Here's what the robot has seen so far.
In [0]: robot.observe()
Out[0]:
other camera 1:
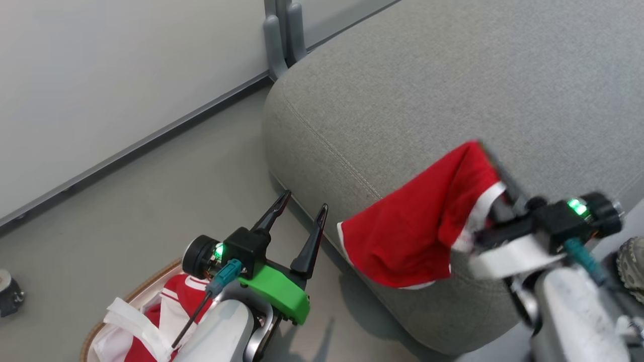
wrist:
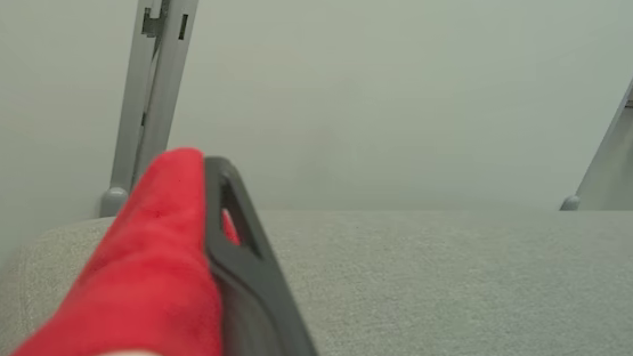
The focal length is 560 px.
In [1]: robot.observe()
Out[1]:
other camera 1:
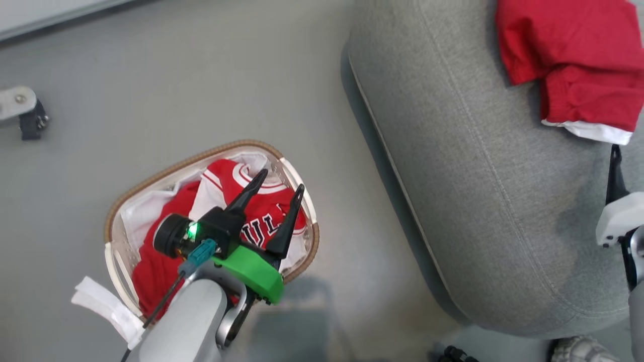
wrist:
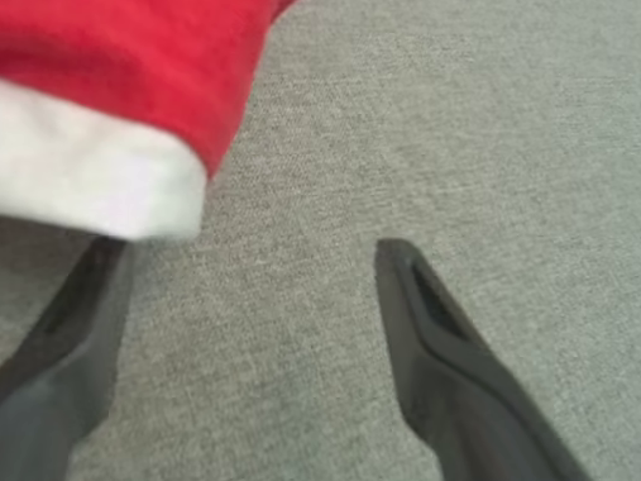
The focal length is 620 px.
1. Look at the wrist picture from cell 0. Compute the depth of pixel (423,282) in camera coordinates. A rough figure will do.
Approx. 53 centimeters
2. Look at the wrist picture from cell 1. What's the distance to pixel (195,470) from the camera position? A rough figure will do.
Approx. 12 centimeters
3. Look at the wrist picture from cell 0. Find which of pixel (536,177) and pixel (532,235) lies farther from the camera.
Pixel (536,177)
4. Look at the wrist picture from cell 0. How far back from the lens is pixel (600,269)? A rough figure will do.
Approx. 68 centimeters
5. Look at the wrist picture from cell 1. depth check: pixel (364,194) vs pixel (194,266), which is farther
Pixel (364,194)
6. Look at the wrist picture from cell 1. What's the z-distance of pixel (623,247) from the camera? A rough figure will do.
Approx. 23 centimeters
